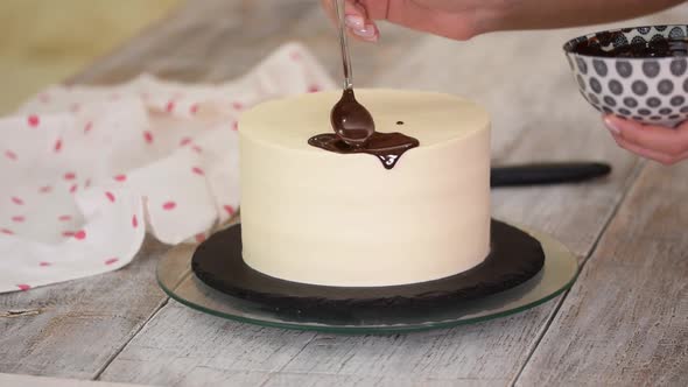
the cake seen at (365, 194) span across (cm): 17.7
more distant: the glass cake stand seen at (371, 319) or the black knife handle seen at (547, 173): black knife handle
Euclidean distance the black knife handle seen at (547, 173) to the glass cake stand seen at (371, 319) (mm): 428
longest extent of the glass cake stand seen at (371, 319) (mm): 294
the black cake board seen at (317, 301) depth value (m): 1.210
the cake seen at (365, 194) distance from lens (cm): 120.8
